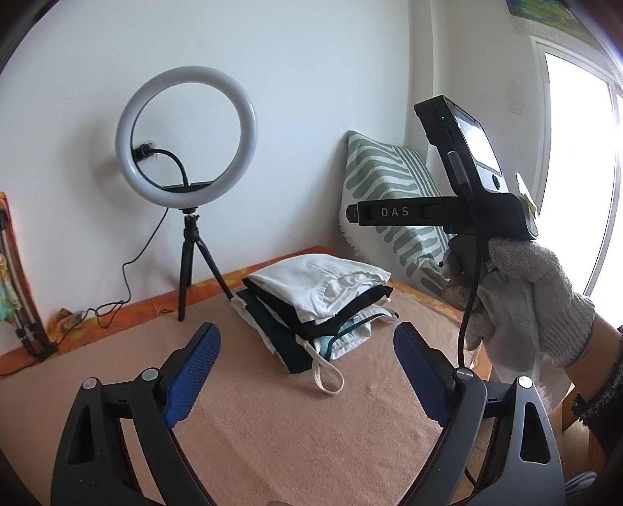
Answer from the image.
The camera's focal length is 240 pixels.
[INFO] point (343, 142) distance from viewpoint (centimeters): 78
[INFO] distance camera to the black tripod @ (188, 249) (centimeters): 43
[INFO] the tan mat @ (272, 420) depth (from camera) (centimeters): 27
[INFO] distance the black tripod @ (188, 249) to point (236, 99) (centimeters): 29
